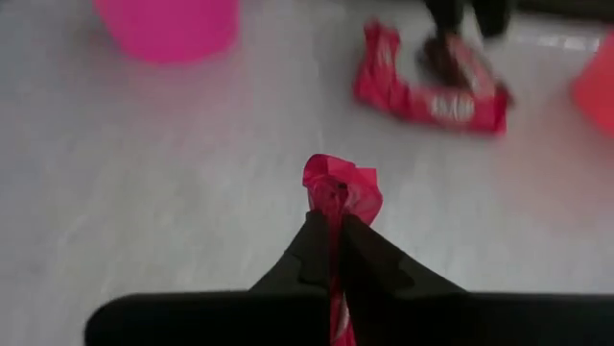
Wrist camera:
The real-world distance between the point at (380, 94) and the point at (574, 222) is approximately one hundred sixty-two millimetres.
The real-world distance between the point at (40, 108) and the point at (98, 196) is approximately ninety-nine millimetres.
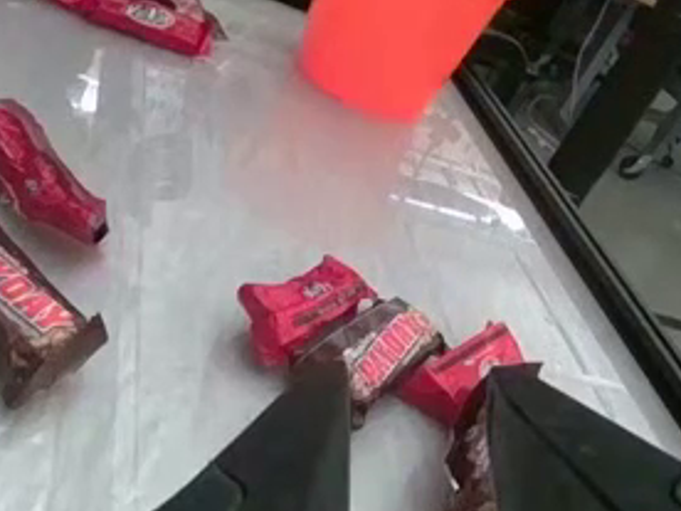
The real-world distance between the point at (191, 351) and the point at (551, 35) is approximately three thousand six hundred fifty-four millimetres.
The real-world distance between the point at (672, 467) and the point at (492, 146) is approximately six hundred six millimetres.
